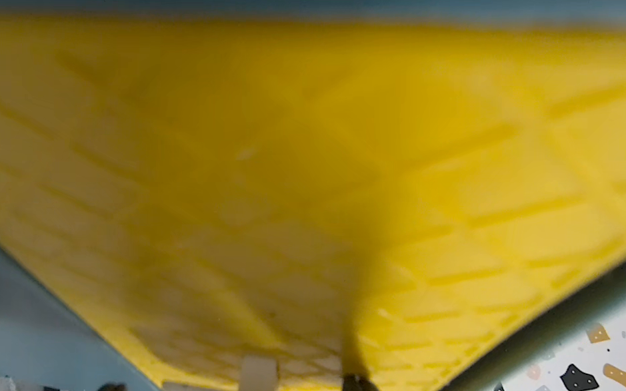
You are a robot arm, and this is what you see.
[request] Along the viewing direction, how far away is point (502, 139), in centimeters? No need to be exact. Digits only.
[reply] 4
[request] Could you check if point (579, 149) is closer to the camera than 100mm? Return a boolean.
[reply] True
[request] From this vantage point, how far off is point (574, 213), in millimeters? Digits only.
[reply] 49
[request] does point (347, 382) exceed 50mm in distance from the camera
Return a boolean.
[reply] True
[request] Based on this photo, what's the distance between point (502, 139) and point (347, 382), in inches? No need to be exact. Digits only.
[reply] 3
